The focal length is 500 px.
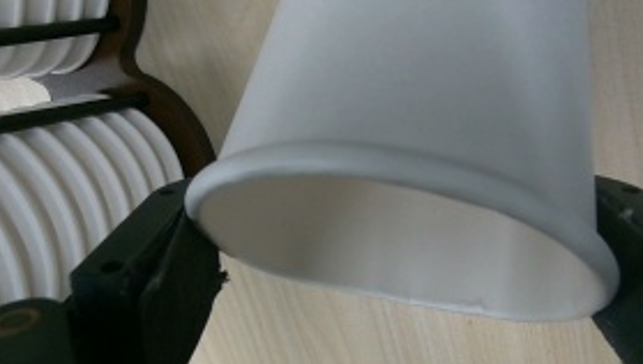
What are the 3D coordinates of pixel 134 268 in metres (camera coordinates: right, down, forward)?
(-0.025, 0.011, 0.068)

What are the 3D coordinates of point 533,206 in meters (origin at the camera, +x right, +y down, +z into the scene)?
(0.026, 0.003, 0.059)

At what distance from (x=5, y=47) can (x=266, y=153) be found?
185 millimetres

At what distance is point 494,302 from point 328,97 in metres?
0.059

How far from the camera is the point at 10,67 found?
0.701ft

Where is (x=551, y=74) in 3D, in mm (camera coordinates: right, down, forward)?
(33, -15, 69)

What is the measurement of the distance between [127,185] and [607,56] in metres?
0.193

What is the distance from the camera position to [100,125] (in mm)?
215

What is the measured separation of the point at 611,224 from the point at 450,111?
0.036 m

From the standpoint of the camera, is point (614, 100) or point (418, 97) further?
point (614, 100)

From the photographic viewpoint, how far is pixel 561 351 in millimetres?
214

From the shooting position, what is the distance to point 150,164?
0.227 m

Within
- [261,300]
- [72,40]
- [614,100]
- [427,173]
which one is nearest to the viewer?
[427,173]

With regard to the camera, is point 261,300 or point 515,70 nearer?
point 515,70

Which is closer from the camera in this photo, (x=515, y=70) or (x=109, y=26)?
(x=515, y=70)

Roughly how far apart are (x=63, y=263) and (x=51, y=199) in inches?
0.94

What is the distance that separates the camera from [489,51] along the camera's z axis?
0.066m

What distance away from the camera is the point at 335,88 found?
2.56 inches

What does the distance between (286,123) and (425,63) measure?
0.020 m

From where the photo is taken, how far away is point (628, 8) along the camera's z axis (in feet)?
0.540

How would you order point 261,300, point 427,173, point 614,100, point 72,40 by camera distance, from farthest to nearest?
point 261,300, point 72,40, point 614,100, point 427,173

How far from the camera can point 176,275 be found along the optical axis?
7.7cm

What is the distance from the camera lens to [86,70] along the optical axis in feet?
0.817
